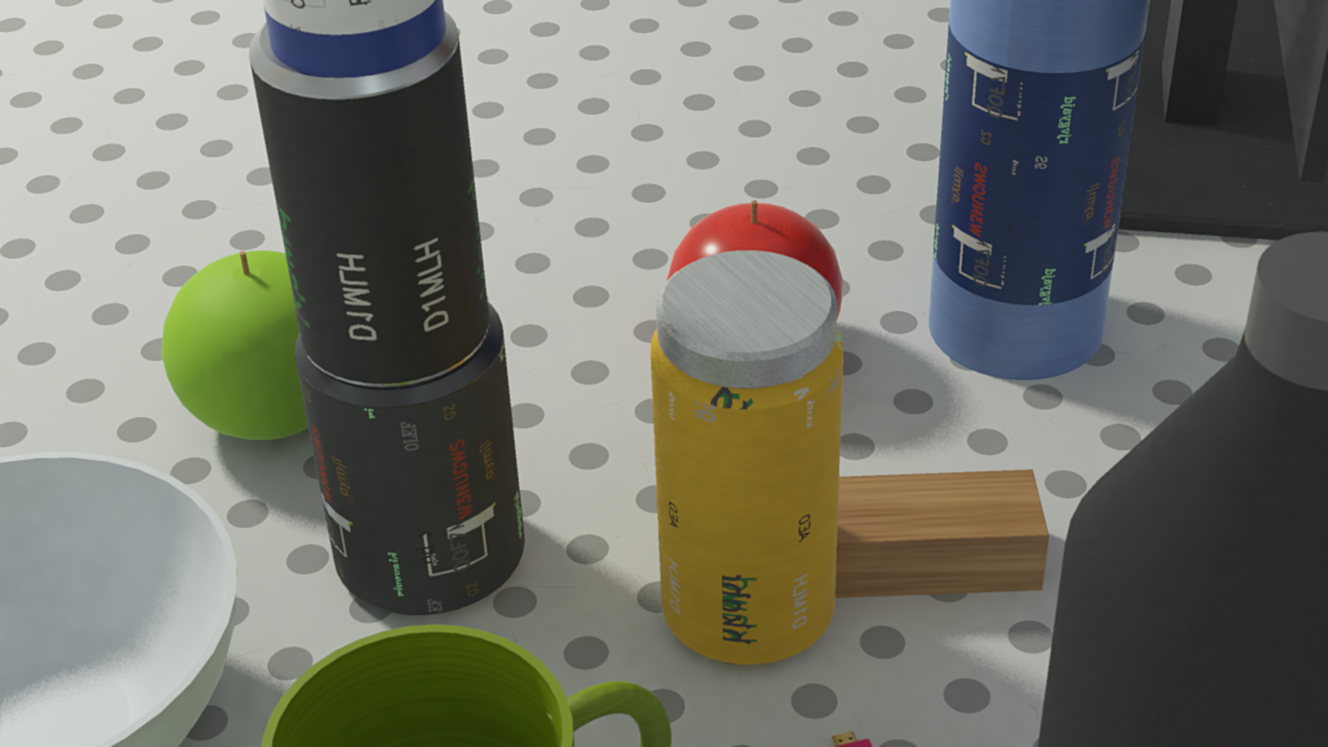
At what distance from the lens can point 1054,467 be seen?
2.634 ft

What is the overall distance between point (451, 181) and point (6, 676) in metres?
0.257

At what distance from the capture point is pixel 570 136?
3.302 ft

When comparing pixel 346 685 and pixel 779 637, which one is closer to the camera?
pixel 346 685

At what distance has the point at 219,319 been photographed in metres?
0.785

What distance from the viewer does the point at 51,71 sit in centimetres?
107.2

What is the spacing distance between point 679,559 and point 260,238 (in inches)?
13.38

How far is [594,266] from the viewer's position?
0.919 metres

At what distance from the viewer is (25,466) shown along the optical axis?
28.71 inches

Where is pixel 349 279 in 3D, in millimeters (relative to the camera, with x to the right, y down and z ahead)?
(-102, -31, 648)

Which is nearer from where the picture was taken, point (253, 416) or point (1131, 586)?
point (1131, 586)

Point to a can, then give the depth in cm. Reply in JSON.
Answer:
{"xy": [419, 482], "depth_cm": 70.2}

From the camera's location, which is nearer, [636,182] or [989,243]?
[989,243]

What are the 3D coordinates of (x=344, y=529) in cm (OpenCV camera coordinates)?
(-11.7, 5.7, 72.9)

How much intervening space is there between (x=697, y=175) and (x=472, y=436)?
1.014ft

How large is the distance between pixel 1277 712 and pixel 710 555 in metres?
0.309

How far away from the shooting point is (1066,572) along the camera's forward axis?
432mm

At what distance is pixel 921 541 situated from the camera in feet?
2.401

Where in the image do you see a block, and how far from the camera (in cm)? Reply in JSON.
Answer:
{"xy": [940, 534], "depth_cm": 73.3}
